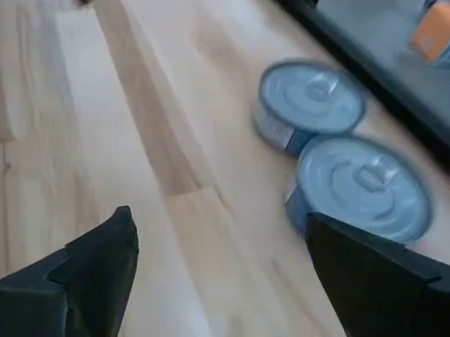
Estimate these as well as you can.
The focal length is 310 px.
### Would a move to the left bring the gripper in line with the can located at (310, 107)?
no

### If we only count the gripper's forward direction, how far is the can located at (310, 107) from the fingertips? No need to be exact. Spell it out.
fourteen centimetres

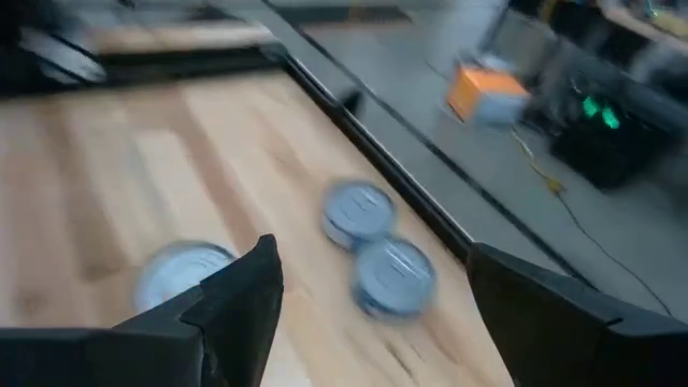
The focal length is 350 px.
### If we only count the gripper's forward direction, how far is the can located at (359, 211) from the fingertips? No need to be exact. Spell it out.
twenty-seven centimetres

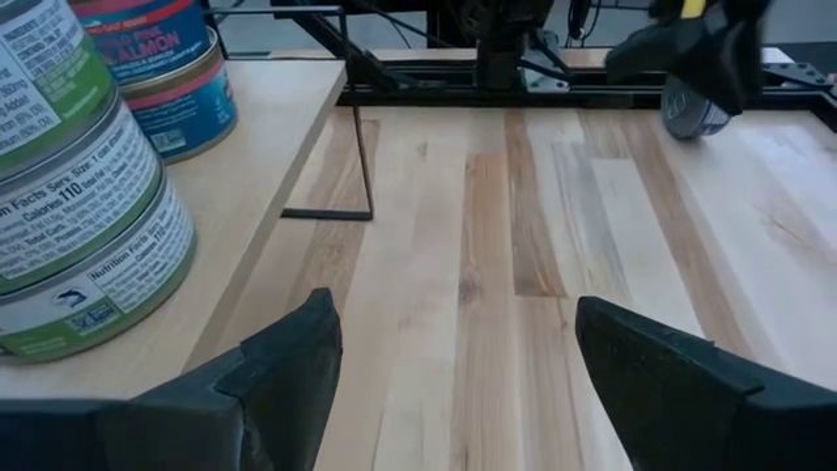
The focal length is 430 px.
### If we only count the gripper's forward direction, how far is the blue-sided tin located at (147, 32) from the fingertips? No need to be exact. Spell it out.
ten centimetres

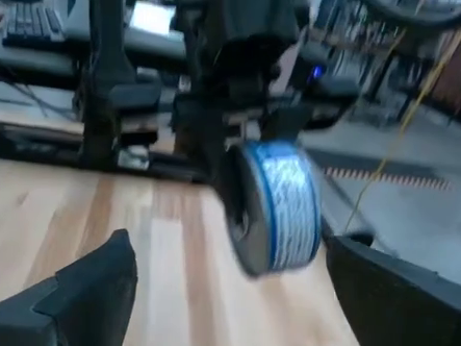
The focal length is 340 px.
### If we only count the gripper's forward direction, how far is the blue-sided can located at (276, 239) from the fingertips? No need to be exact. Spell it out.
six centimetres

